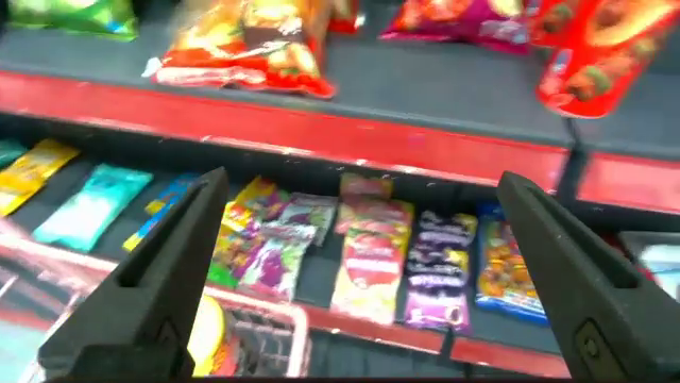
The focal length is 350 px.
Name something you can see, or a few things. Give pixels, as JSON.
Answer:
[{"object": "cart", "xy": [265, 318]}]

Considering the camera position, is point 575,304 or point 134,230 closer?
point 575,304

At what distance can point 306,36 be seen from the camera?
31.3 centimetres

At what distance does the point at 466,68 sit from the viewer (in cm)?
36.5

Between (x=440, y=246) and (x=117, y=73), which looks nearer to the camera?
(x=117, y=73)

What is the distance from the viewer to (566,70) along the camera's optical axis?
295 millimetres

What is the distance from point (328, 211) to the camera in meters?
0.74

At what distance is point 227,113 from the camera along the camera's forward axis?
323 millimetres

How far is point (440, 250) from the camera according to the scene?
0.67 metres

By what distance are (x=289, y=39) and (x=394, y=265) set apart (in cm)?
44.2

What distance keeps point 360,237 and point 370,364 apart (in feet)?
1.49

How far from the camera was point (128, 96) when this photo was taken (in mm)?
341

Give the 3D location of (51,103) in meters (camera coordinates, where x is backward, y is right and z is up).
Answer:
(-0.364, -0.302, 0.100)

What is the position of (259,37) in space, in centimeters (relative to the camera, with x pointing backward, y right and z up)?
(-31.2, -7.1, 14.5)

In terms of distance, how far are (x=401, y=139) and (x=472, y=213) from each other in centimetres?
49.3

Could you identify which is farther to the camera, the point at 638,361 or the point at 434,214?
the point at 434,214

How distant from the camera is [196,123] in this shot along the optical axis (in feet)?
1.10

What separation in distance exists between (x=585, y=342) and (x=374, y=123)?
0.24 m
